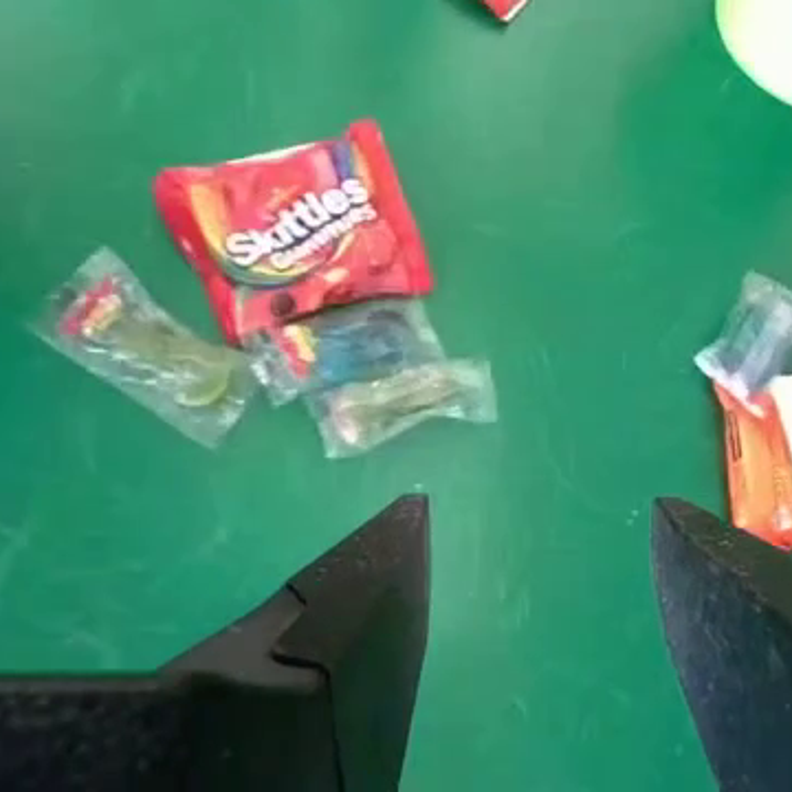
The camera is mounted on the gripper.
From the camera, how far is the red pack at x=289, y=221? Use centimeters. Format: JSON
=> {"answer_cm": 28.5}
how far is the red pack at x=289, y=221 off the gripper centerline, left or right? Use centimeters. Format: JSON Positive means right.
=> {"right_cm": -8.7}
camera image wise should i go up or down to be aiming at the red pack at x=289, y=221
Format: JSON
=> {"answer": "up"}
